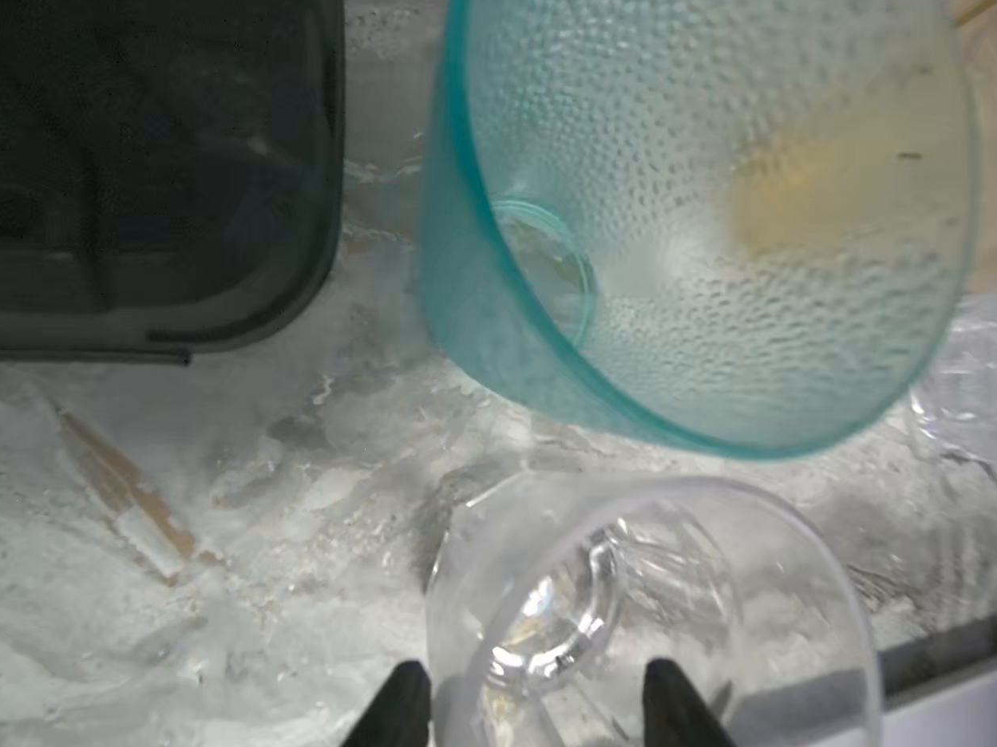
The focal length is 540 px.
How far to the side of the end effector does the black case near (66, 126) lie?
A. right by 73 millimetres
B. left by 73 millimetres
B. left by 73 millimetres
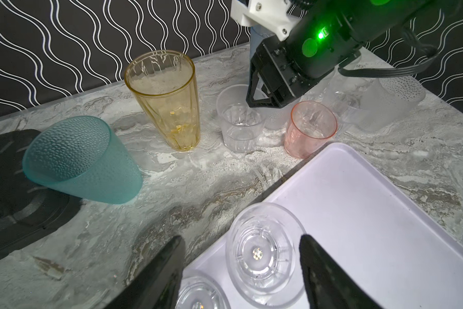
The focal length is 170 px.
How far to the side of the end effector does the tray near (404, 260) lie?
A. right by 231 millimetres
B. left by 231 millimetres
A. right by 231 millimetres
